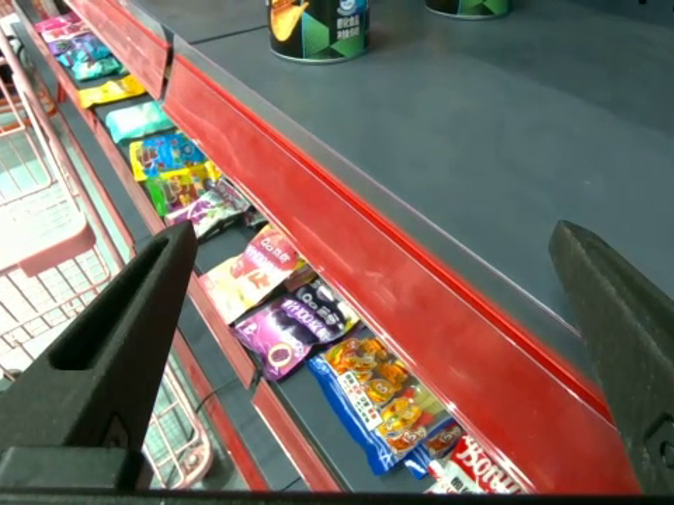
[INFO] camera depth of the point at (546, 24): 33 cm
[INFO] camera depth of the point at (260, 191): 24 cm
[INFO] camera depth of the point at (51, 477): 6 cm
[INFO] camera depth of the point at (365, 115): 23 cm
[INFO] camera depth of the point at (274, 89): 25 cm
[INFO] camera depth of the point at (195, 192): 87 cm
